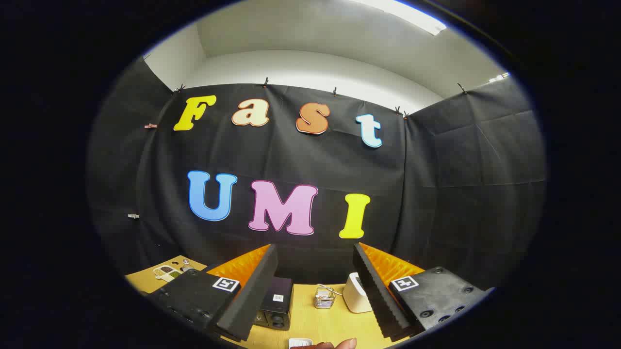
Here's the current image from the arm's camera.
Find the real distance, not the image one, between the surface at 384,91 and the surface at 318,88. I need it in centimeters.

The real-world distance between the surface at 384,91 and the surface at 318,88 is approximately 66.9 cm.

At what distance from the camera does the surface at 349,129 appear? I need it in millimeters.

The surface at 349,129 lies at roughly 908 mm from the camera.

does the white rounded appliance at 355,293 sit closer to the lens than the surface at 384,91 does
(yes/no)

Yes.

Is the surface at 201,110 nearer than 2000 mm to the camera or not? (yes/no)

Yes.

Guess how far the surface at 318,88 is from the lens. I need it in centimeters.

The surface at 318,88 sits 101.8 cm from the camera.

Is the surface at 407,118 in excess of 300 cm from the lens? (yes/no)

No.

